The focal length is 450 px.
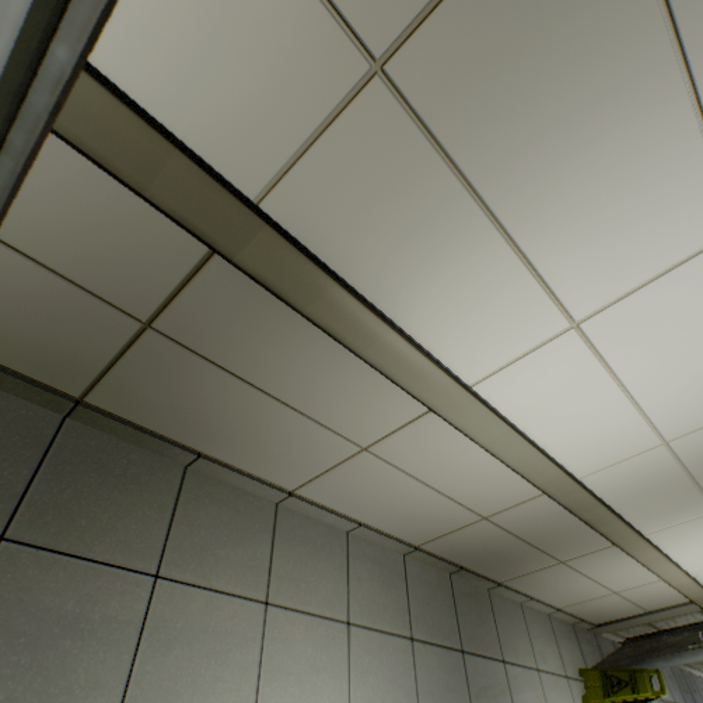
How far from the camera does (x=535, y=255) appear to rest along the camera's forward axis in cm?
132

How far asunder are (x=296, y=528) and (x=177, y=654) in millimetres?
790

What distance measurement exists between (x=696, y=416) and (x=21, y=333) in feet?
8.55

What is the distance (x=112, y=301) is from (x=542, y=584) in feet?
11.3

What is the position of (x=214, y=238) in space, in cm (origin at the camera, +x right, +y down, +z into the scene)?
(-35, -29, 123)

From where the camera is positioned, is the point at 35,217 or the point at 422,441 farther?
the point at 422,441

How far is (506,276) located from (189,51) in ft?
3.18

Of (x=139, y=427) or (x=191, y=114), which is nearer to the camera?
(x=191, y=114)

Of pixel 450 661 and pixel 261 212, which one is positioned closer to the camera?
pixel 261 212

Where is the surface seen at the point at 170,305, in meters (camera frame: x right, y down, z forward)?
(-0.56, -0.13, 1.44)

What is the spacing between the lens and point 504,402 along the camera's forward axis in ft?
5.81

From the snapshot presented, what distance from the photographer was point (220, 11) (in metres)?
0.96

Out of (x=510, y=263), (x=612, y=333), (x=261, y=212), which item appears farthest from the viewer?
(x=612, y=333)

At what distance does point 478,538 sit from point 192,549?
1.69 meters

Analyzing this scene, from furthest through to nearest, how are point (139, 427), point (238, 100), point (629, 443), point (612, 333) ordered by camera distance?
point (629, 443), point (139, 427), point (612, 333), point (238, 100)

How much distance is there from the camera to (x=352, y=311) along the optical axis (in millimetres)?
1397

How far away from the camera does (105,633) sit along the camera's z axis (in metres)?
1.43

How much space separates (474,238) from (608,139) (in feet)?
1.27

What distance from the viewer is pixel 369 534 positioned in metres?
2.51

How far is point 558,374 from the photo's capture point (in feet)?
5.46

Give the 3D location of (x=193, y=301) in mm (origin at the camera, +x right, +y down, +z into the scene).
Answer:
(-479, -146, 1427)

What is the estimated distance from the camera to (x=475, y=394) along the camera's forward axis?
1.67 meters

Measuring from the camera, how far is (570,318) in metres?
1.48
